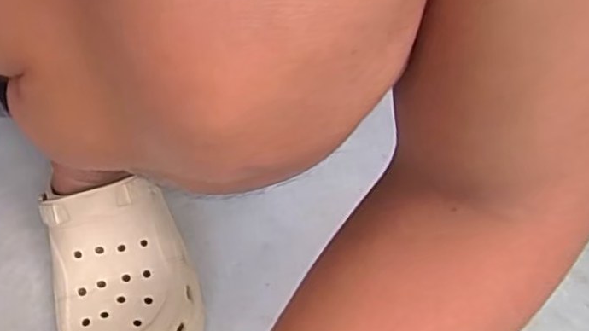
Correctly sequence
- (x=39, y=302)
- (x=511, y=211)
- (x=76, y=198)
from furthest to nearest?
(x=39, y=302), (x=76, y=198), (x=511, y=211)

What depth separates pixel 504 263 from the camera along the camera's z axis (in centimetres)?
24.3

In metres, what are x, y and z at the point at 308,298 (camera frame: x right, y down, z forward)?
(0.006, 0.064, 0.279)

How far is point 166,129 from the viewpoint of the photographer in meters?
0.154

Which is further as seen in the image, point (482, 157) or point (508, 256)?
point (508, 256)

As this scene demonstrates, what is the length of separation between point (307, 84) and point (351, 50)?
0.50 inches

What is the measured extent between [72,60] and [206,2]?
0.054m

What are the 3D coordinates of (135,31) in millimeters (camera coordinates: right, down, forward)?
(-37, -31, 131)

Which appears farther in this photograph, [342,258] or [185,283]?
[185,283]

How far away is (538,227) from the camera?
0.242 m

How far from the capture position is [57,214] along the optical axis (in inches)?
17.28

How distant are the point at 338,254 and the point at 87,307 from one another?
0.788ft

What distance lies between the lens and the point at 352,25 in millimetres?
138

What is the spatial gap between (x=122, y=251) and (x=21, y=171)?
0.658 feet

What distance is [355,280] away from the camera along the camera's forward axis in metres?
0.257

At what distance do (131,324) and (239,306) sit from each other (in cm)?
10.9

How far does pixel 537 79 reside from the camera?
17.4 centimetres

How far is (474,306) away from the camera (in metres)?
0.244

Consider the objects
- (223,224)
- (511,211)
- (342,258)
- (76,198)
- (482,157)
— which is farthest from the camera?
(223,224)

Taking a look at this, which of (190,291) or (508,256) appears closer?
(508,256)

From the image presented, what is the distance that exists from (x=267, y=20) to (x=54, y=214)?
0.370 m

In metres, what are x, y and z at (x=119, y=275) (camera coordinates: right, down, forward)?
(-0.140, 0.088, 0.445)

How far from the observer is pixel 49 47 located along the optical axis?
157 millimetres
